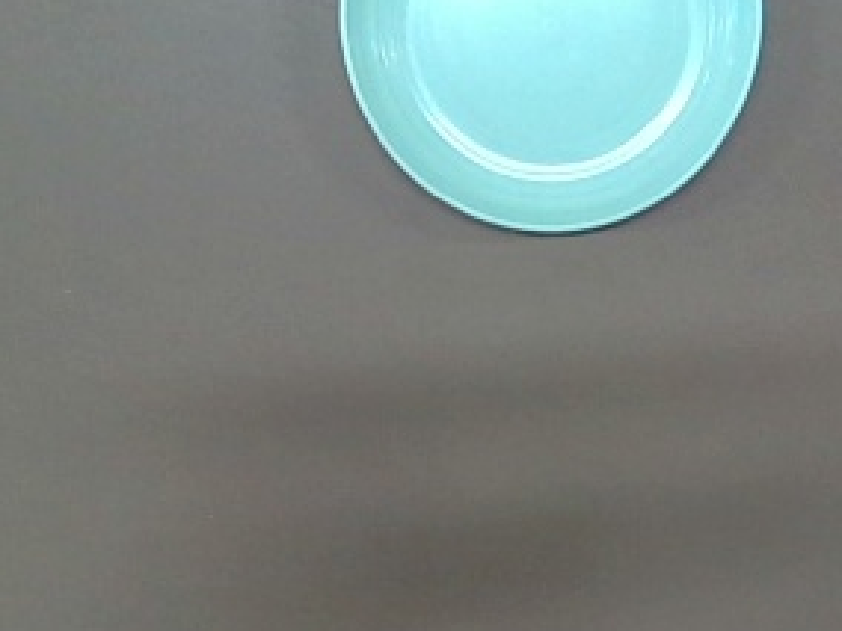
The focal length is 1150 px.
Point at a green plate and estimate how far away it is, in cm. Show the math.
Location: (552, 13)
Edges: (342, 13), (760, 13)
Size in pixels = 760 - 342 = 418 px
Actual size ~ 19.6 cm
Distance from the camera = focal length * actual size / size in pixels = 1150 * 19.6 / 418 = 53.9 cm
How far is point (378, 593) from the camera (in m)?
0.629
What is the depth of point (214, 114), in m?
0.567
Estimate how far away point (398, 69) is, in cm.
55.1
